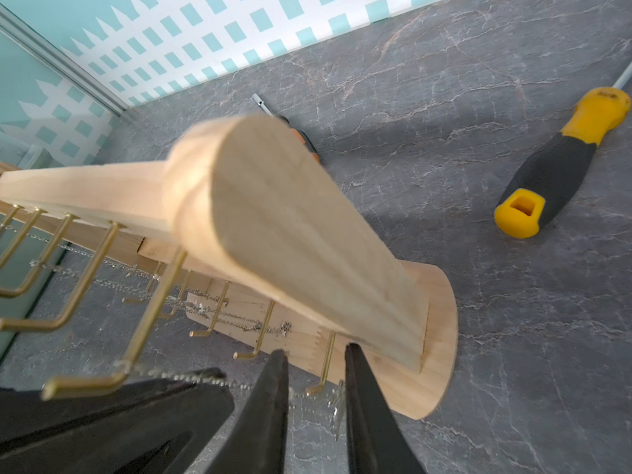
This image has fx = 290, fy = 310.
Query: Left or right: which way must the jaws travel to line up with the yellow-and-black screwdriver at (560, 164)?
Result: right
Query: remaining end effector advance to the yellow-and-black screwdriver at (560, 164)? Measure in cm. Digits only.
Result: 10.9
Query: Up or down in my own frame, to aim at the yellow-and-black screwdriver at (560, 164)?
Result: up
